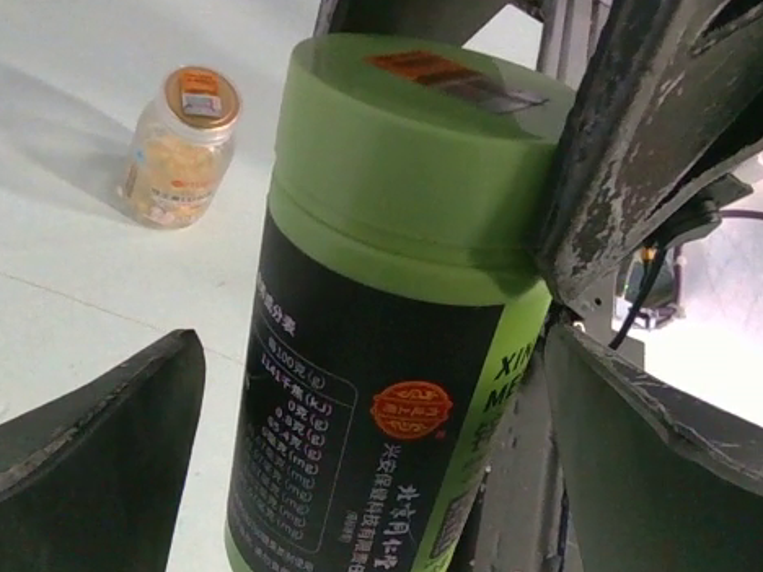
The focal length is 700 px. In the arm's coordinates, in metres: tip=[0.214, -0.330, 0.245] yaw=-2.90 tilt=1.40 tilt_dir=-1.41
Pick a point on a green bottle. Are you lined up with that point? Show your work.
Green bottle: at (401, 292)
Where the gripper would land if lowered straight down: (372, 343)
Offset right in the picture ≈ -0.018 m, ignoring height (the point only appears right of the landing spot because of the viewpoint)
Offset up in the picture ≈ -0.015 m, ignoring height (the point only appears above the landing spot because of the viewpoint)
Picture right, in the arm's axes = (cos(yaw), sin(yaw)) = (cos(-2.90), sin(-2.90)) = (-0.971, -0.239)
Picture up, in the arm's axes = (-sin(yaw), cos(yaw)) = (0.239, -0.971)
Move = offset right * picture right + offset up * picture up = -0.018 * (-0.971, -0.239) + (-0.015) * (0.239, -0.971) = (0.014, 0.019) m
New position = tip + move = (0.214, -0.330) + (0.014, 0.019) = (0.228, -0.311) m
Length of the move = sqrt(0.014^2 + 0.019^2) = 0.024 m
Lined up (within 0.02 m)? 0.024 >= 0.02, so no
